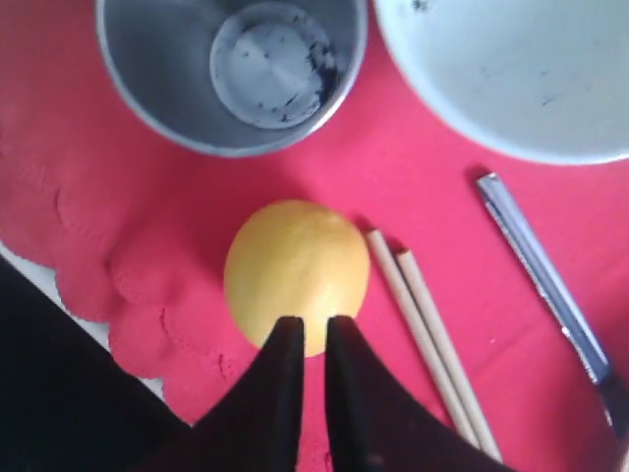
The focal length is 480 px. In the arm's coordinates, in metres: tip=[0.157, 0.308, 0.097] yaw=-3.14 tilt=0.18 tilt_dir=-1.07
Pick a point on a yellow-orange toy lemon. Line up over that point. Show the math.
Yellow-orange toy lemon: at (298, 260)
Where the gripper would land: (327, 281)
Error right in the picture ≈ -0.011 m
Error up in the picture ≈ 0.007 m
Picture right, in the arm's axes = (cos(yaw), sin(yaw)) = (cos(-3.14), sin(-3.14)) = (-1.000, -0.002)
Picture up, in the arm's axes = (-sin(yaw), cos(yaw)) = (0.002, -1.000)
Move = error right × picture right + error up × picture up = -0.011 × (-1.000, -0.002) + 0.007 × (0.002, -1.000) = (0.011, -0.007) m
Goal = tip + move = (0.157, 0.308) + (0.011, -0.007) = (0.168, 0.301) m
Length of the move = √(0.011² + (-0.007)²) = 0.013 m
Lined up already (within 0.02 m)? 0.013 < 0.02, so yes
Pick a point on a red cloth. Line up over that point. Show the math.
Red cloth: at (134, 216)
Where the gripper would land: (327, 281)
Error right in the picture ≈ -0.092 m
Error up in the picture ≈ 0.010 m
Picture right, in the arm's axes = (cos(yaw), sin(yaw)) = (cos(-3.14), sin(-3.14)) = (-1.000, -0.002)
Picture up, in the arm's axes = (-sin(yaw), cos(yaw)) = (0.002, -1.000)
Move = error right × picture right + error up × picture up = -0.092 × (-1.000, -0.002) + 0.010 × (0.002, -1.000) = (0.092, -0.010) m
Goal = tip + move = (0.157, 0.308) + (0.092, -0.010) = (0.249, 0.298) m
Length of the move = √(0.092² + (-0.010)²) = 0.093 m
Lined up already (within 0.02 m)? 0.093 ≥ 0.02, so no
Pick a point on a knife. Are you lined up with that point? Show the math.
Knife: at (501, 206)
Where the gripper would land: (327, 281)
Error right in the picture ≈ 0.074 m
Error up in the picture ≈ 0.021 m
Picture right, in the arm's axes = (cos(yaw), sin(yaw)) = (cos(-3.14), sin(-3.14)) = (-1.000, -0.002)
Picture up, in the arm's axes = (-sin(yaw), cos(yaw)) = (0.002, -1.000)
Move = error right × picture right + error up × picture up = 0.074 × (-1.000, -0.002) + 0.021 × (0.002, -1.000) = (-0.074, -0.021) m
Goal = tip + move = (0.157, 0.308) + (-0.074, -0.021) = (0.083, 0.287) m
Length of the move = √((-0.074)² + (-0.021)²) = 0.077 m
Lined up (within 0.02 m)? 0.077 ≥ 0.02, so no
